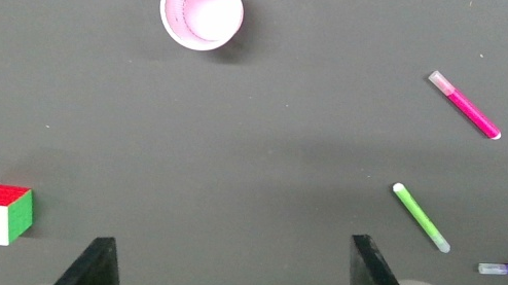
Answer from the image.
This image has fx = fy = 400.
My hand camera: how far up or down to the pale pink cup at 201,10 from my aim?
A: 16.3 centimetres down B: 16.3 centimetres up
B
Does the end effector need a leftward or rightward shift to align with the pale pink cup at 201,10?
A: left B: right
A
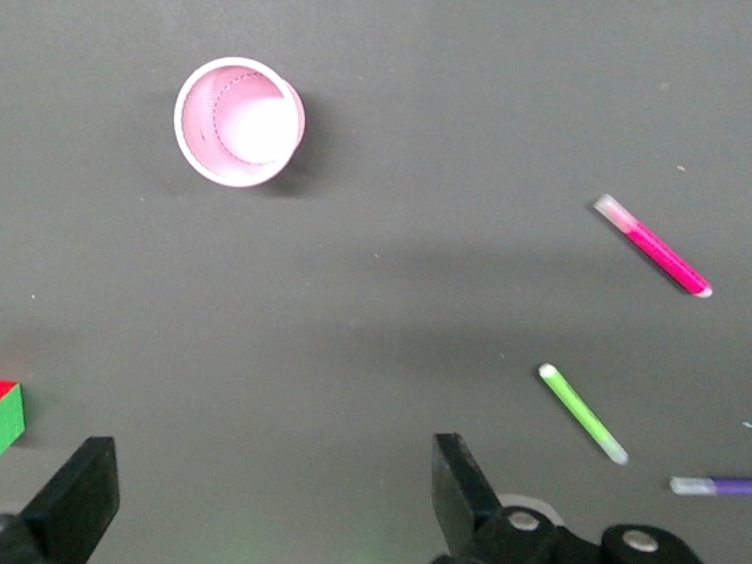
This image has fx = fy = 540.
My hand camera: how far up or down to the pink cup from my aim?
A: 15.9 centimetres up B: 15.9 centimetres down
A
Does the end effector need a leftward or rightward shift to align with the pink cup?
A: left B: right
A
